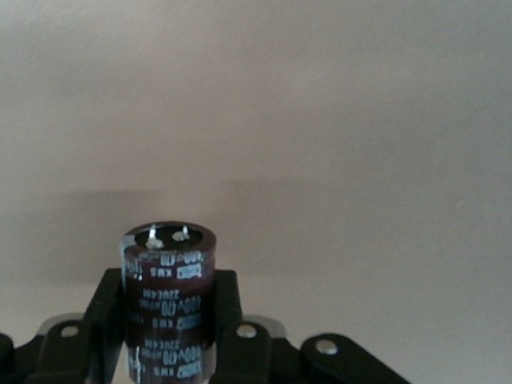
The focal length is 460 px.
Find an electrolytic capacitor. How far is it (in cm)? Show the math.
Location: (167, 304)
Edges: (125, 308), (213, 308)
Size in pixels = 213 - 125 = 88 px
Real size ≈ 2.6 cm
Distance = focal length × real size / size in pixels = 460 × 2.6 / 88 = 13.6 cm
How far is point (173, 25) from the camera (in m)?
0.181
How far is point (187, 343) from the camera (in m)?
0.132
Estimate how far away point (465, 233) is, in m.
0.201
